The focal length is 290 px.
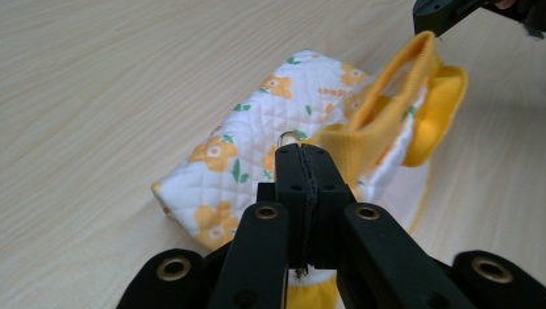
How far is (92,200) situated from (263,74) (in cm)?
18.3

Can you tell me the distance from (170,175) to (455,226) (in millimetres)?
204

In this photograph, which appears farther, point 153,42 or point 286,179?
point 153,42

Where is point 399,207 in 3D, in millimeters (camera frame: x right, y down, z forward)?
(95, 40, 213)

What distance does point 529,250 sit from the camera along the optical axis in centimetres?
20.5

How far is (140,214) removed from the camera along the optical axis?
0.187 meters

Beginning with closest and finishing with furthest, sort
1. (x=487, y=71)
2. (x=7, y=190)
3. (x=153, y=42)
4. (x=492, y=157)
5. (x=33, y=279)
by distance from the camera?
(x=33, y=279)
(x=7, y=190)
(x=492, y=157)
(x=153, y=42)
(x=487, y=71)

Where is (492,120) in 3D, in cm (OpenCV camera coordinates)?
(22.4, -3.5, 28.7)

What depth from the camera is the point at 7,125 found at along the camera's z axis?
21.6 centimetres

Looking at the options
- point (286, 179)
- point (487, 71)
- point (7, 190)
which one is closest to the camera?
point (286, 179)

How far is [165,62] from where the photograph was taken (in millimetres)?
279

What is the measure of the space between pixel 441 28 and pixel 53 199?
273 mm

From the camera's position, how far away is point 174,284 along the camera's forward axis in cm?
5.4

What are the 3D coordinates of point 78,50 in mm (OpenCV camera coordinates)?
(-188, -100, 275)

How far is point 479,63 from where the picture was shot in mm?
346

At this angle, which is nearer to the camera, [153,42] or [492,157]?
[492,157]

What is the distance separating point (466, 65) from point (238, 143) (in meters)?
0.318

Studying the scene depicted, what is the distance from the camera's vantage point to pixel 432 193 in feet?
0.735

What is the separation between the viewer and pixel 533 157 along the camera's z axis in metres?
0.262

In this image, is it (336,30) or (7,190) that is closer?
(7,190)

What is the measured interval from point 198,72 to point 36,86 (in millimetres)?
135

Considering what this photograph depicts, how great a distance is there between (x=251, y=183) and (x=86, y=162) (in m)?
0.126

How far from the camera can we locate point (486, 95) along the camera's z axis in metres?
0.310
